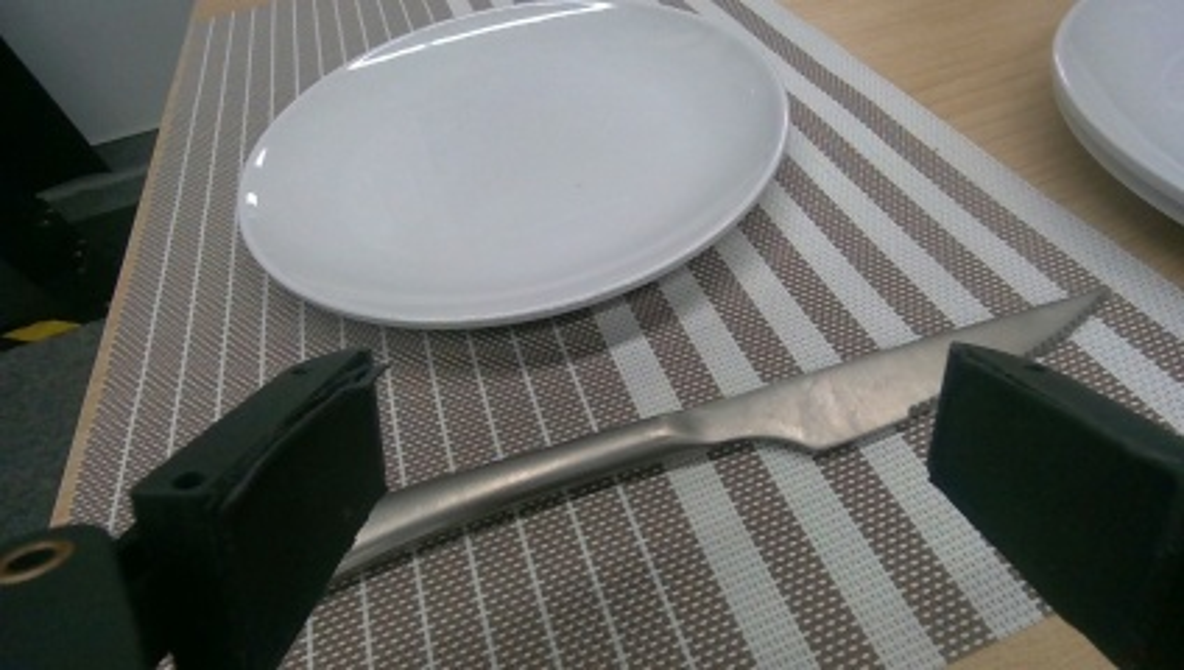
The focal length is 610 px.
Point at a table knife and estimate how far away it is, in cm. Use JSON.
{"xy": [727, 425], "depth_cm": 15.2}
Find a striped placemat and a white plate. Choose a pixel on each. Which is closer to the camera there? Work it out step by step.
Striped placemat: at (869, 235), depth ~ 19.0 cm
White plate: at (515, 154), depth ~ 23.3 cm
Comparison: 19.0 < 23.3
Closer: striped placemat
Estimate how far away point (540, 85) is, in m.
0.263
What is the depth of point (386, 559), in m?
0.142
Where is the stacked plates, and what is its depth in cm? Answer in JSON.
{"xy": [1126, 96], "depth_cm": 19.8}
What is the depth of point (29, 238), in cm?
109.4
